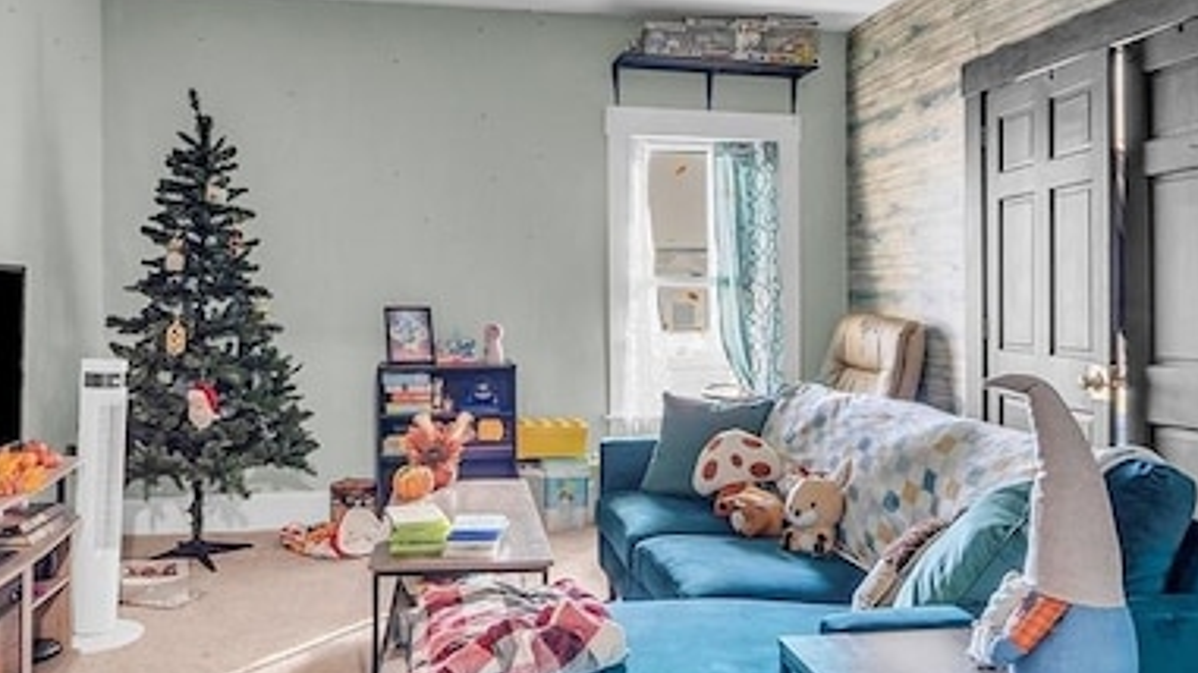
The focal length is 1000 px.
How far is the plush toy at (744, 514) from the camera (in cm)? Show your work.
Endpoints: (715, 511), (785, 511)
True span ≈ 21.9 cm
Apparent span = 785 - 715 = 70 px
Distance from the camera = focal length * true span / apparent span = 1000 * 21.9 / 70 = 312.9 cm
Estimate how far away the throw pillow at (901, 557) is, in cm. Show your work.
Endpoints: (930, 518), (863, 610)
True span ≈ 25.0 cm
Apparent span = sqrt((930 - 863)^2 + (610 - 518)^2) = 114 px
Distance from the camera = focal length * true span / apparent span = 1000 * 25.0 / 114 = 219.3 cm
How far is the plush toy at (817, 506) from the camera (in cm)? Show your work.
Endpoints: (840, 460), (830, 552)
True span ≈ 27.7 cm
Apparent span = sqrt((840 - 830)^2 + (552 - 460)^2) = 93 px
Distance from the camera = focal length * true span / apparent span = 1000 * 27.7 / 93 = 297.8 cm
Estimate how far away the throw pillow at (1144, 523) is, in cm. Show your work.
Endpoints: (1131, 447), (1158, 594)
True span ≈ 28.1 cm
Apparent span = sqrt((1158 - 1131)^2 + (594 - 447)^2) = 149 px
Distance from the camera = focal length * true span / apparent span = 1000 * 28.1 / 149 = 188.6 cm
